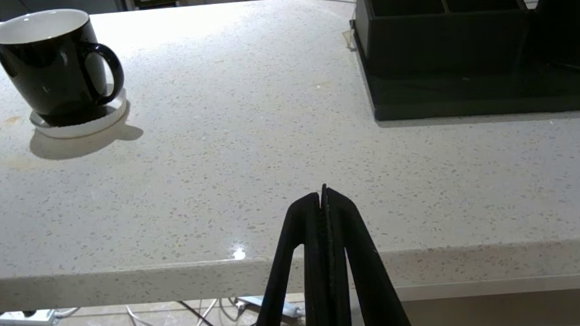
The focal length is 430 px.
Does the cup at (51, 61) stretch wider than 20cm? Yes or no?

no

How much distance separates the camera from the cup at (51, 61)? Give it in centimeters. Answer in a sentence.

From where the picture was taken, the cup at (51, 61) is about 38.0cm away.

